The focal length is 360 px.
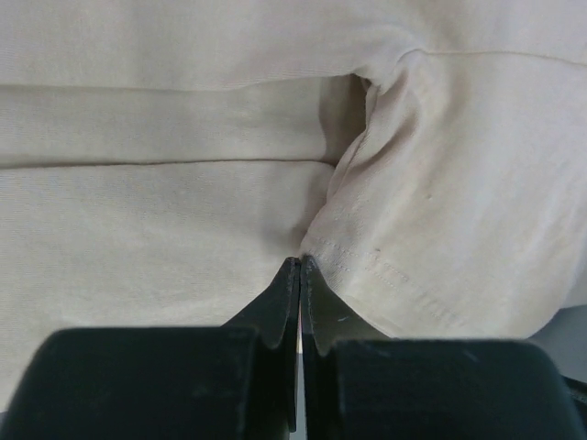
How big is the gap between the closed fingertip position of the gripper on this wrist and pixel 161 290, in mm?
63

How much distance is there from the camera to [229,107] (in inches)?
5.43

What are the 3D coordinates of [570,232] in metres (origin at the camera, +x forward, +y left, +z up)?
(0.197, -0.151, -0.007)

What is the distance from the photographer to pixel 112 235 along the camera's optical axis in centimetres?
14.4

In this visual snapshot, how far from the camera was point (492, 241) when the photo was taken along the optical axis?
186mm

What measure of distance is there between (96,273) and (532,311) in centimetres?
23.1

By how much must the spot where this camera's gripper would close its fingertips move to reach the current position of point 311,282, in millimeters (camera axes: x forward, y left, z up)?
(-38, -3, 0)

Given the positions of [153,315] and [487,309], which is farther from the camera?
[487,309]

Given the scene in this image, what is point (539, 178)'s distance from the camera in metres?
0.18

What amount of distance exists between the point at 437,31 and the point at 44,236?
0.17m

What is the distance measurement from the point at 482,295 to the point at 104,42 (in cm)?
21.1

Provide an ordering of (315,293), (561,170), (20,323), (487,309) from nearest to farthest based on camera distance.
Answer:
(315,293) → (20,323) → (561,170) → (487,309)

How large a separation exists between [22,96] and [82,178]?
0.104ft

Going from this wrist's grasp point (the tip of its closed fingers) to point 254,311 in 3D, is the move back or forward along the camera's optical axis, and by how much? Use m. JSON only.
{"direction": "back", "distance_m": 0.060}

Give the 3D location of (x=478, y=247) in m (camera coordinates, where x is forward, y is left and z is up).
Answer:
(0.184, -0.093, -0.014)

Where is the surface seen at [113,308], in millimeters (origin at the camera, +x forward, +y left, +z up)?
(156, 81, -39)

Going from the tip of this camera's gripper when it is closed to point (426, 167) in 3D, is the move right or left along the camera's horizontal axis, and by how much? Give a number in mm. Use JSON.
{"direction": "right", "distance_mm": 55}

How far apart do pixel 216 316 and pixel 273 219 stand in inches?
2.20

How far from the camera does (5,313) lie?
14.5 cm

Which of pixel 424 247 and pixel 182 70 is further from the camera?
pixel 424 247

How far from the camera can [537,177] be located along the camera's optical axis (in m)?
0.18

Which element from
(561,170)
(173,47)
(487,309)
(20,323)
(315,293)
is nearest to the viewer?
(315,293)

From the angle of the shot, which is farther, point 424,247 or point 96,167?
point 424,247

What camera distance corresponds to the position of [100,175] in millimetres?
134

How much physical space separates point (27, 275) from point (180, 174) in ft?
0.24

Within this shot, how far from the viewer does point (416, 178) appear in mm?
158

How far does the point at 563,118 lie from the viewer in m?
0.17
